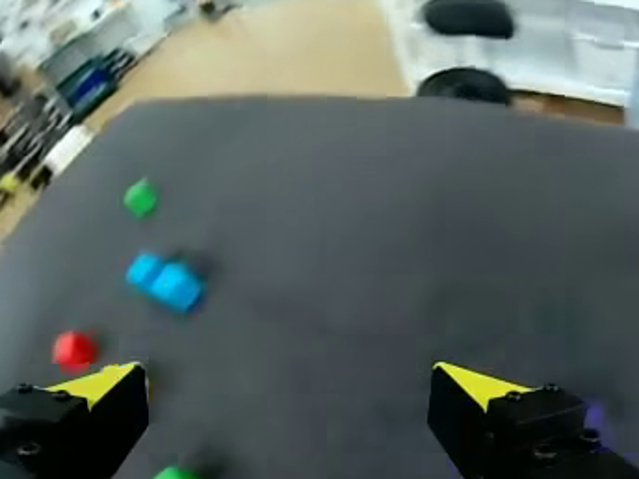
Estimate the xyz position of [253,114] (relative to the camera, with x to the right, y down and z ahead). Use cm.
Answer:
(-9.4, -18.1, 54.0)

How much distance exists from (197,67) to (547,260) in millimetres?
3340

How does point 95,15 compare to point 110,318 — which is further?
point 95,15

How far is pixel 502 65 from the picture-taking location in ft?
4.686

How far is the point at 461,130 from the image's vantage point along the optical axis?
1.251 ft

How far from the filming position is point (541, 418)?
0.064 meters

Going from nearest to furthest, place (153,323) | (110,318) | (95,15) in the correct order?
(153,323), (110,318), (95,15)

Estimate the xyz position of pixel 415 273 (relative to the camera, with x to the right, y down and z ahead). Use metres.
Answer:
(0.074, 0.027, 0.298)

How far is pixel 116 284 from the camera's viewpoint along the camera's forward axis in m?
0.406

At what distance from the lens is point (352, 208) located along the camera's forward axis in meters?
0.363

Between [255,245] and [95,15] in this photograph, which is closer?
[255,245]

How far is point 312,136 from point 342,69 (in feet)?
6.240

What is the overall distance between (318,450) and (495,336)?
0.462 ft

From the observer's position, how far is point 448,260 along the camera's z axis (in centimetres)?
29.5

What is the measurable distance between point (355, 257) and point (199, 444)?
19.7 cm

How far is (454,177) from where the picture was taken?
1.134 ft

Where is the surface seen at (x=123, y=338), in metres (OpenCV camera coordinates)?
(-0.195, 0.101, 0.350)

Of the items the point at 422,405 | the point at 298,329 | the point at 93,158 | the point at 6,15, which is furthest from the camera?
the point at 6,15

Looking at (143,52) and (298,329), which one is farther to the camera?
(143,52)

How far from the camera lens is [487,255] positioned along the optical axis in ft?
0.937

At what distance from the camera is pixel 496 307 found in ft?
0.843

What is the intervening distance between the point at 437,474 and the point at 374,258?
0.176 meters

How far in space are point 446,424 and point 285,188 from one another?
0.342 metres
